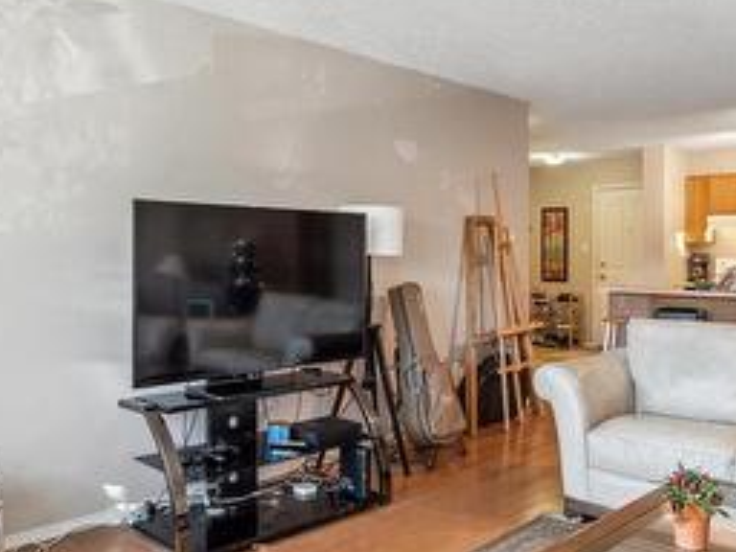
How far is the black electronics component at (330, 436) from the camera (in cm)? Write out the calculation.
Endpoints: (291, 440), (362, 426)
Actual span ≈ 35.0 cm
Apparent span = √((362 − 291)² + (440 − 426)²) = 72 px
Focal length ≈ 730 px
Depth = focal length × actual span ÷ apparent span = 730 × 35.0 ÷ 72 = 354.9 cm
